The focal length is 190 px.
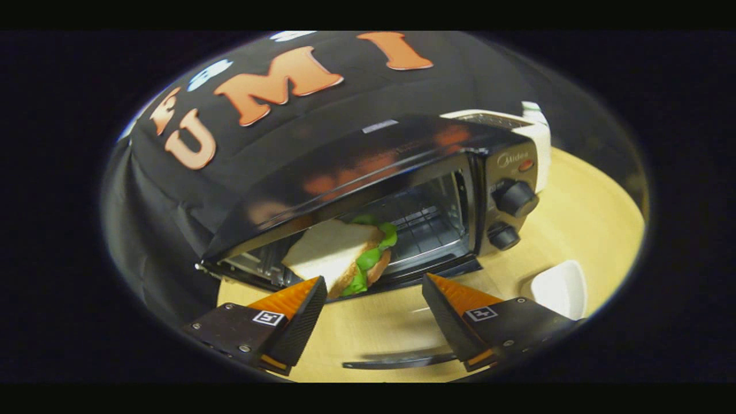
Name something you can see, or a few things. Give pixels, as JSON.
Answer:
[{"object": "wooden table", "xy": [586, 230]}, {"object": "black toaster oven", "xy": [368, 167]}, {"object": "white appliance", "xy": [535, 129]}, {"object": "wire rack", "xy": [422, 221]}, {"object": "small white dish", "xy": [560, 287]}]

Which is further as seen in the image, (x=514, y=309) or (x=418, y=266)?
(x=418, y=266)

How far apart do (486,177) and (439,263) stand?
0.475ft

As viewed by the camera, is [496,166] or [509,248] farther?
[509,248]

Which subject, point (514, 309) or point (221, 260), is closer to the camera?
point (514, 309)

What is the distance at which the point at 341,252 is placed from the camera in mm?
214

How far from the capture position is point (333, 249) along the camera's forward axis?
0.733 feet

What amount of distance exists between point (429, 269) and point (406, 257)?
0.038 meters

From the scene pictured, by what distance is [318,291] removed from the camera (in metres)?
0.126

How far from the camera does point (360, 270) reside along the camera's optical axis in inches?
7.51

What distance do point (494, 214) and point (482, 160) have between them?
2.79 inches

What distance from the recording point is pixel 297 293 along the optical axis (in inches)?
4.38

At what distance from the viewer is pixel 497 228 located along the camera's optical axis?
16.5 cm

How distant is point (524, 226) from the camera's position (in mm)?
219

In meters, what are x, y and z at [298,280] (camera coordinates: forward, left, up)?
(0.286, 0.127, -0.130)

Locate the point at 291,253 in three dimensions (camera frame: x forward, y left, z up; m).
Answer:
(0.255, 0.120, -0.067)

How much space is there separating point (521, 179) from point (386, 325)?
262 mm

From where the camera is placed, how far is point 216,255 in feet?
0.562
